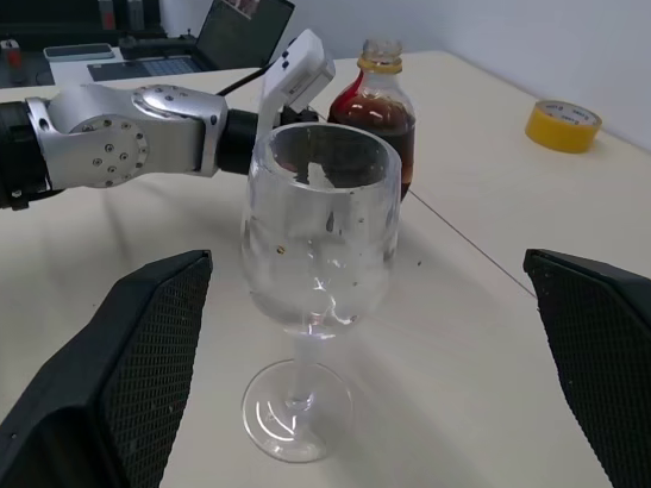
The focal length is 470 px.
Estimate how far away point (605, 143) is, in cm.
65.5
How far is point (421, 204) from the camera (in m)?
0.47
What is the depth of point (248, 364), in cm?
30.0
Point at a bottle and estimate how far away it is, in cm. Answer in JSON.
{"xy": [376, 113], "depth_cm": 32.4}
